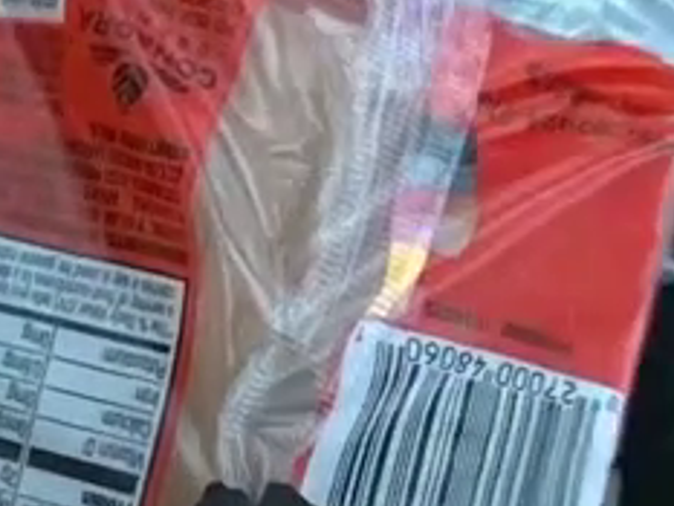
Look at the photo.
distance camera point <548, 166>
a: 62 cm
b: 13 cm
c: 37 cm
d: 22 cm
b: 13 cm
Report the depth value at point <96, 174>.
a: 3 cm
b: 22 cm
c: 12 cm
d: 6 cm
c: 12 cm
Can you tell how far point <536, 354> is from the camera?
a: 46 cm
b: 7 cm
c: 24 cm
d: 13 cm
d: 13 cm
